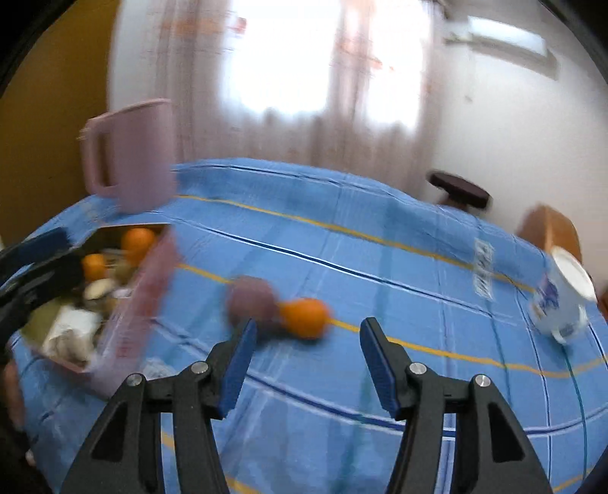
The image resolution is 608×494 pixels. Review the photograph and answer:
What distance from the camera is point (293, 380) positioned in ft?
0.529

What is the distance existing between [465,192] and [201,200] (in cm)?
187.8

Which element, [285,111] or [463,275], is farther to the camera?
[285,111]

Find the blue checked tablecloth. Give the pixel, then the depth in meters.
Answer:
(380,243), 0.318 meters

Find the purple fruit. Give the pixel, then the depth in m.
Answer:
(253,302), 0.168 m

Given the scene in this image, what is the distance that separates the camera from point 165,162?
1.192ft

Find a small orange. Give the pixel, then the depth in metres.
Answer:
(306, 317), 0.185 metres

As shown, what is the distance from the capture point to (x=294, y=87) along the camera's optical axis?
990mm

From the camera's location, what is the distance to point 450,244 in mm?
293

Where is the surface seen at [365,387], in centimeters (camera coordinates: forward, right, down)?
(15.8, 4.6, 9.8)

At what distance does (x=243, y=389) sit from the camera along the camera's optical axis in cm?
15.0

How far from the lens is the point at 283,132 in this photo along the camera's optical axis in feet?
3.663

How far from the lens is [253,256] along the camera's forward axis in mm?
280

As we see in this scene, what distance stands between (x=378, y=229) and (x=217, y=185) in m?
0.306

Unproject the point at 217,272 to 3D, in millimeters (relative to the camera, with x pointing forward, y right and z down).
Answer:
(251, -101, 12)

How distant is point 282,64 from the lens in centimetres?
87.0

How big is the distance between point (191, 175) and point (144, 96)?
618 mm

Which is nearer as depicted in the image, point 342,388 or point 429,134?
point 342,388

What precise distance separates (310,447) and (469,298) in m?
0.252

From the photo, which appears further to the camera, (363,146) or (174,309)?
(363,146)
